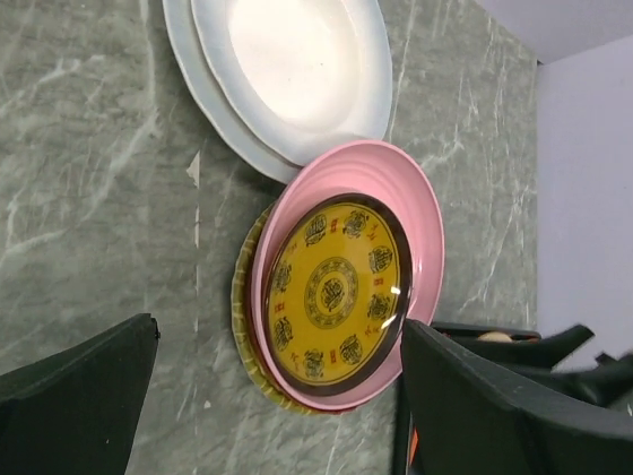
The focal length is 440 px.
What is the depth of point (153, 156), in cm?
28.2
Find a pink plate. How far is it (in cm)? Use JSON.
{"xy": [373, 169], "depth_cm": 33.3}
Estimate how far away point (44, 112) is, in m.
0.241
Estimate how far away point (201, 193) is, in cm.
30.5
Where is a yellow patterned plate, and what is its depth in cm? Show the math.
Location: (340, 274)
Opposite edges: (326, 395), (349, 195)
Size in the image = √((349 − 326)² + (395 − 195)²) = 201 px
Actual size ≈ 14.9 cm
Distance from the camera = focal length × actual size ÷ size in the image = 440 × 14.9 ÷ 201 = 32.6 cm
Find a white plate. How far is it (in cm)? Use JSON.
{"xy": [301, 67], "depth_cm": 33.9}
